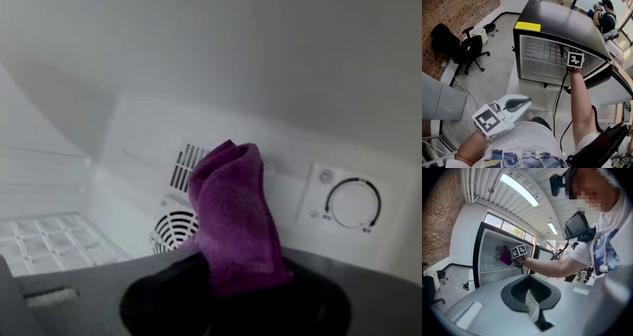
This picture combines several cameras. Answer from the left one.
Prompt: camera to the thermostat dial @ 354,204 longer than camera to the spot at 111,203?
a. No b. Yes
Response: a.

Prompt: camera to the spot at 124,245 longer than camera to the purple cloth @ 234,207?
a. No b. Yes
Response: b.

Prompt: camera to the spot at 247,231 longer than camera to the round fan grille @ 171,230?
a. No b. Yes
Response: a.

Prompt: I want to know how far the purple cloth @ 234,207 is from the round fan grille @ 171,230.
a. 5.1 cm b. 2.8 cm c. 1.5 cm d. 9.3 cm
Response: d.

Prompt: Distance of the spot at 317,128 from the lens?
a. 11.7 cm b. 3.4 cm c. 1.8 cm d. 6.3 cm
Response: a.

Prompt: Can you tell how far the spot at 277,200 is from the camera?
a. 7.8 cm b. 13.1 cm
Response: b.

